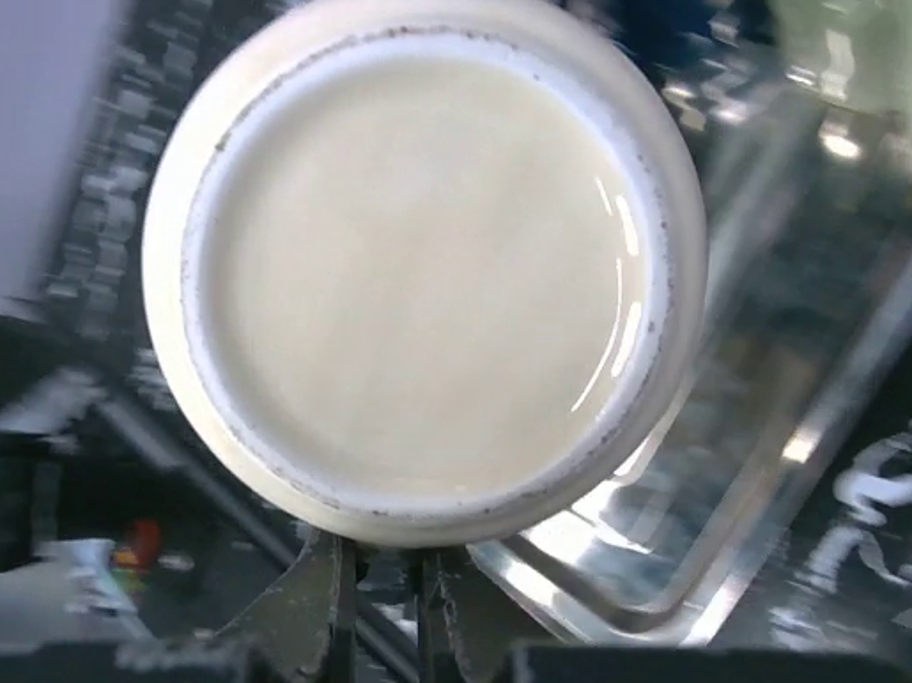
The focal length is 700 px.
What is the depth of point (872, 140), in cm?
26.6
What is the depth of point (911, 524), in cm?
25.2
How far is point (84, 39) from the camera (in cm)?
61.5
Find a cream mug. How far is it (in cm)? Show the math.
Position in the image: (422, 252)
Edges: (144, 271), (703, 271)
Apparent size = 703 - 144 = 559 px
True size ~ 8.2 cm
Distance = focal length * true size / apparent size = 700 * 8.2 / 559 = 10.3 cm
